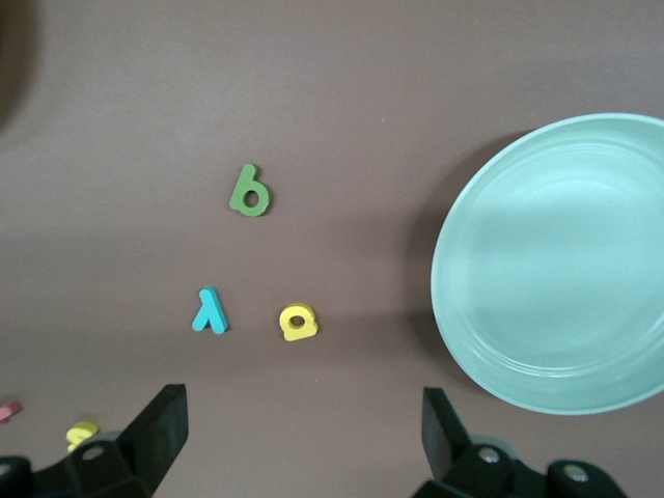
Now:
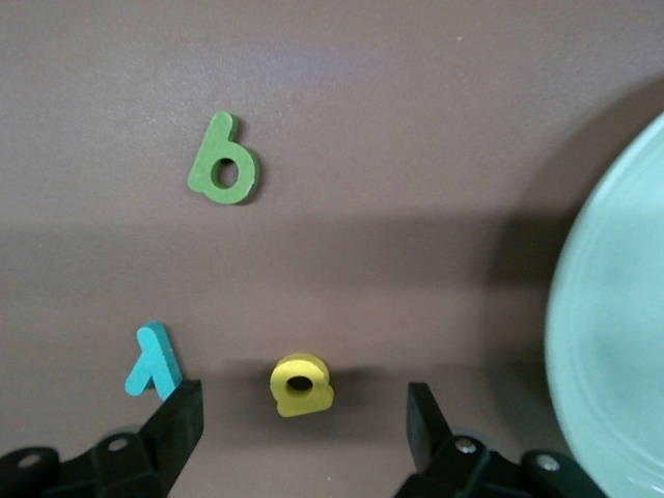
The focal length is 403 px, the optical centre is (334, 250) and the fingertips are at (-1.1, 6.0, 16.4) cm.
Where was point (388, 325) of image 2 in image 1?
[349, 283]
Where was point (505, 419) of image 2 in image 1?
[421, 338]
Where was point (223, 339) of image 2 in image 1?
[251, 295]
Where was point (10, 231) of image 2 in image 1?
[119, 235]
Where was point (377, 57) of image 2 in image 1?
[337, 131]
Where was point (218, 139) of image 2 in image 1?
[247, 179]
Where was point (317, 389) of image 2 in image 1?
[308, 324]
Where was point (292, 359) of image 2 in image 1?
[292, 306]
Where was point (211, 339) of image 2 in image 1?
[243, 295]
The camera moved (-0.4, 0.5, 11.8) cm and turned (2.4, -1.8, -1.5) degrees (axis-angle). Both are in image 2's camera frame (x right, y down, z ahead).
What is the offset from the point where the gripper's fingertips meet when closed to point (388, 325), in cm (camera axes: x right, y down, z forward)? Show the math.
Match in image 1: (349, 283)
Lens distortion: small
Corrected for the turn = (349, 283) rotated by (-2.4, 1.8, 1.5) degrees = (361, 301)
Parallax in x = 361 − 388 = -27 px
Pixels from centre = 361 − 334 = 27 px
Depth = (focal length × move right − pixels from centre × move ahead) ÷ parallax = (403 × (-0.4) − 27 × 11.8) ÷ (-27) = (-161.2 − 318.6) ÷ (-27) = -479.8 ÷ (-27) = 17.8 cm
Right of the camera = (x − centre x) × depth ÷ focal length = (388 − 334) × 17.8 ÷ 403 = 2.4 cm
Down from the camera = (y − centre y) × depth ÷ focal length = (325 − 250) × 17.8 ÷ 403 = 3.3 cm
Offset = (right, down, depth) − fingertips = (2.4, 3.3, 17.8) − (-1.1, 6.0, 16.4) = (3.5, -2.7, 1.4) cm
Between the fingers? no
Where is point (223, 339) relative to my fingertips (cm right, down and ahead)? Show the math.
Match in image 1: (251, 295)
Lens distortion: small
Corrected for the turn = (251, 295) rotated by (-2.4, 1.8, 1.5) degrees = (262, 310)
Parallax in x = 262 − 223 = 39 px
Pixels from centre = 262 − 334 = -72 px
Depth = (focal length × move right − pixels from centre × move ahead) ÷ parallax = (403 × (-0.4) − (-72) × 11.8) ÷ 39 = (-161.2 − (-849.6)) ÷ 39 = 688.4 ÷ 39 = 17.7 cm
Right of the camera = (x − centre x) × depth ÷ focal length = (223 − 334) × 17.7 ÷ 403 = -4.9 cm
Down from the camera = (y − centre y) × depth ÷ focal length = (339 − 250) × 17.7 ÷ 403 = 3.9 cm
Offset = (right, down, depth) − fingertips = (-4.9, 3.9, 17.7) − (-1.1, 6.0, 16.4) = (-3.8, -2.1, 1.3) cm
Between the fingers? no
